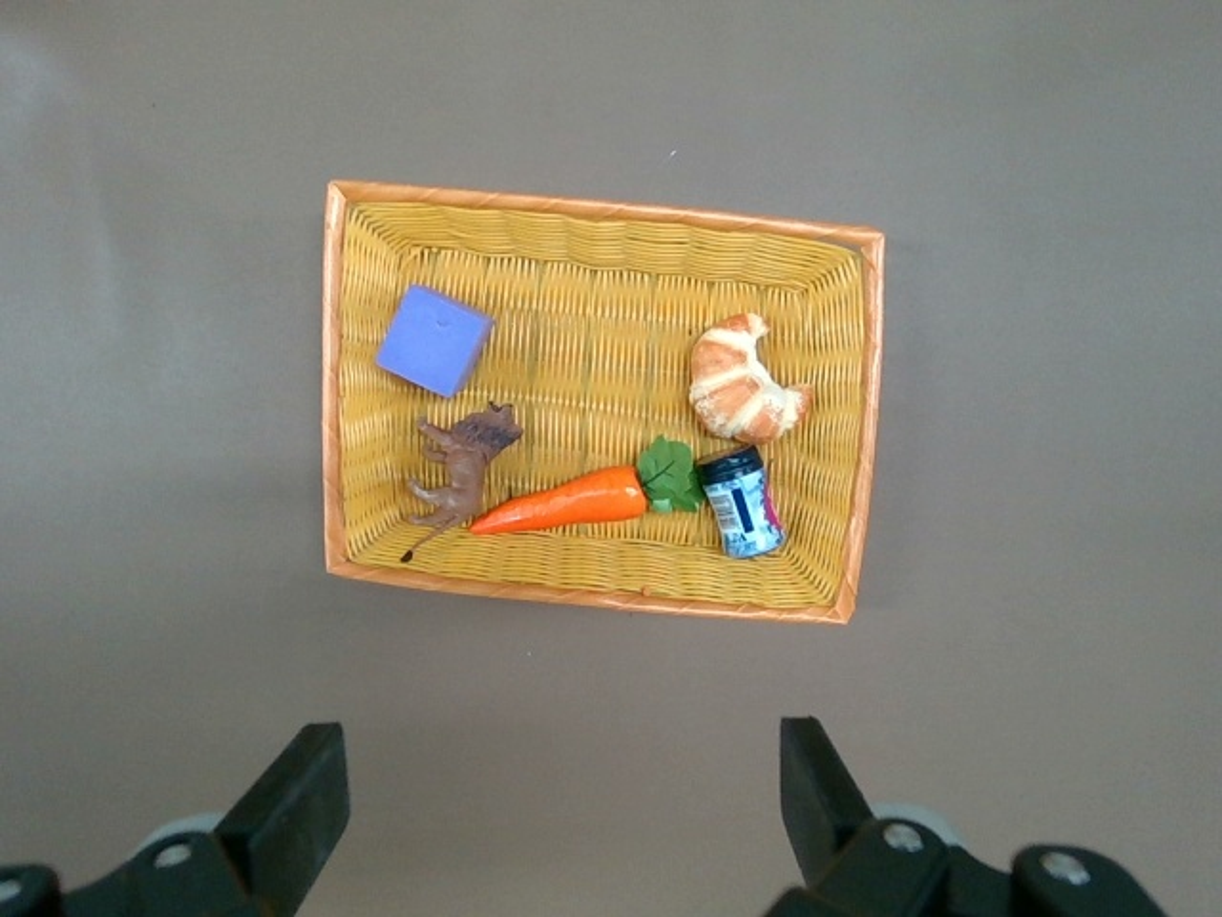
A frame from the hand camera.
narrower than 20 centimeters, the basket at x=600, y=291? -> No
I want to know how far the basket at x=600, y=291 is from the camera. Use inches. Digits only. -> 22.8
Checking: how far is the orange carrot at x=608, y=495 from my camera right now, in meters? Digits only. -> 0.563
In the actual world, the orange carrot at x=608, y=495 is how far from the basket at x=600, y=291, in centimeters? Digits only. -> 16.0
